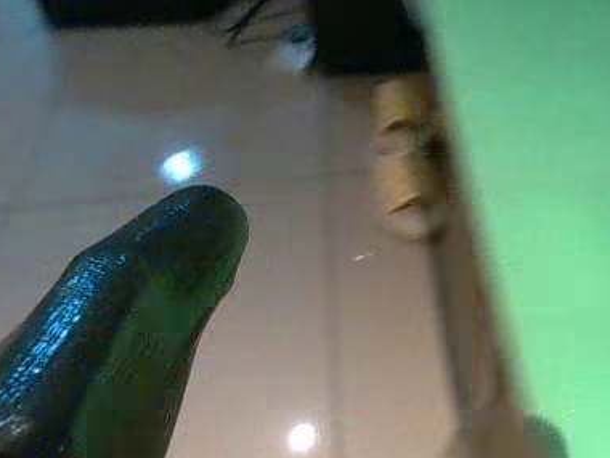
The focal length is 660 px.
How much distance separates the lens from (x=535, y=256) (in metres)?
0.27

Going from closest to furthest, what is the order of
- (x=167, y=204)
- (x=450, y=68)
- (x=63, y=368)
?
(x=63, y=368)
(x=167, y=204)
(x=450, y=68)

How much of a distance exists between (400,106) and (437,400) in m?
0.45

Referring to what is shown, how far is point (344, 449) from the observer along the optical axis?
0.80m

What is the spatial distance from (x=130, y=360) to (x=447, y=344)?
0.82 metres

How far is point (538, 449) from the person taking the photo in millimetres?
225

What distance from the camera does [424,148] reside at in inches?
38.37

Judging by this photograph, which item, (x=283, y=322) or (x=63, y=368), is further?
(x=283, y=322)

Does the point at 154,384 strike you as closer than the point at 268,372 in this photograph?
Yes

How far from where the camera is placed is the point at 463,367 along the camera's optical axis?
2.616 ft

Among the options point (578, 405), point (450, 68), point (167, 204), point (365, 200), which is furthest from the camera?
point (365, 200)

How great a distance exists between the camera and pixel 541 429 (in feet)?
0.75

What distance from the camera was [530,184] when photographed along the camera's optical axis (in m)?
0.30

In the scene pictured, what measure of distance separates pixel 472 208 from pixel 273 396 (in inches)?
23.83

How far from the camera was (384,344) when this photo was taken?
2.846ft

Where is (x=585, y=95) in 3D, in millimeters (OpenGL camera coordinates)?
(151, 72, -335)

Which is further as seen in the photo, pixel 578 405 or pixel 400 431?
pixel 400 431

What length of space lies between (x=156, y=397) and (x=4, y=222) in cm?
108.7

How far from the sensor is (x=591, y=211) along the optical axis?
0.937 feet

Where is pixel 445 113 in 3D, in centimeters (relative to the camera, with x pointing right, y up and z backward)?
(7.6, 6.3, -34.6)

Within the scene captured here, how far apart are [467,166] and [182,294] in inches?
9.82

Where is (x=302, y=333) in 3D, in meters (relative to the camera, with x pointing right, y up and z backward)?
(-0.002, -0.139, -0.893)

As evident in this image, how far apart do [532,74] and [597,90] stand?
3.7 centimetres
